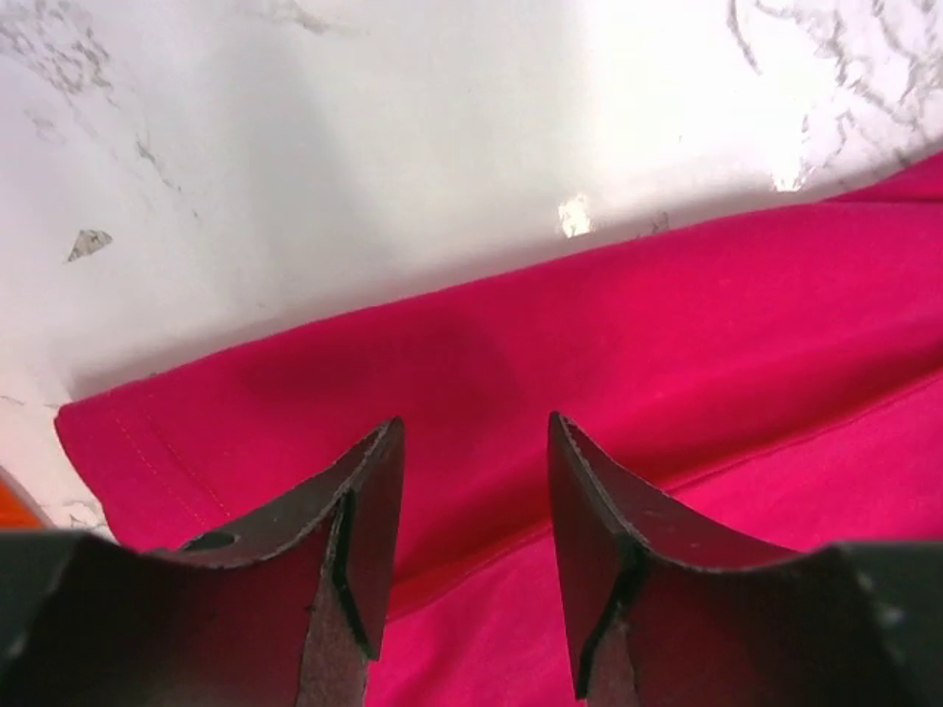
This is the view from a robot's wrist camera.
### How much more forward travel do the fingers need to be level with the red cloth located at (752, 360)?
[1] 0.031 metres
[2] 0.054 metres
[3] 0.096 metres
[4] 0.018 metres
1

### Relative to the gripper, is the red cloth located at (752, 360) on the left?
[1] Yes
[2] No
2

